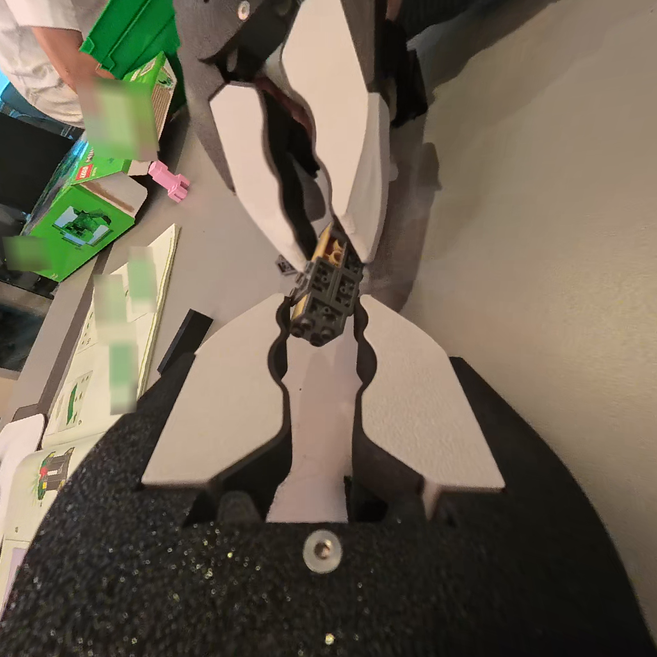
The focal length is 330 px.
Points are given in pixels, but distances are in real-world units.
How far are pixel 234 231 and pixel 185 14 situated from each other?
14.1cm

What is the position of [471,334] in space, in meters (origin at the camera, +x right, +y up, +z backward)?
(0.055, -0.002, -0.128)

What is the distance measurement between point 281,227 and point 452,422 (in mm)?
99

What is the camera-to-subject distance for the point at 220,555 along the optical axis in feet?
0.161

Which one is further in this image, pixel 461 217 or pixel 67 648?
pixel 461 217

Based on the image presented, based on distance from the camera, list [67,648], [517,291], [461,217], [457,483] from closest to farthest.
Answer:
1. [67,648]
2. [457,483]
3. [517,291]
4. [461,217]

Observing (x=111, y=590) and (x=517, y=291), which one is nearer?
(x=111, y=590)

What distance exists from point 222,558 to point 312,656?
0.017 metres

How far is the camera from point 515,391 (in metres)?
0.113

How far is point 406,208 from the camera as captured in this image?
0.555ft

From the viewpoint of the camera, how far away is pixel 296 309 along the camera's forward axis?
0.120 m

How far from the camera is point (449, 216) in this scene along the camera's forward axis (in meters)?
0.153

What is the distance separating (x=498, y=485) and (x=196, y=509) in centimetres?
5.7

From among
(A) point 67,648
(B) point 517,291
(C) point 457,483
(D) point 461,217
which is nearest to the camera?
(A) point 67,648

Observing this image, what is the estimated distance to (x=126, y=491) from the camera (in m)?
0.061

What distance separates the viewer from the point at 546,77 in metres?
0.149

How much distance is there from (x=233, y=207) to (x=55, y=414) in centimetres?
28.5

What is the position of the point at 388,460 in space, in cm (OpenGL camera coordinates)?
(1.2, -2.7, -6.8)

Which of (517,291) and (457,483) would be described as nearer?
(457,483)

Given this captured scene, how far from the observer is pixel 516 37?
0.549ft

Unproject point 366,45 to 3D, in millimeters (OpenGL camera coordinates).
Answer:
(13, 91, -105)

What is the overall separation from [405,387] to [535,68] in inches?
6.73

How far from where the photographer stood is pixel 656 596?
0.081 meters
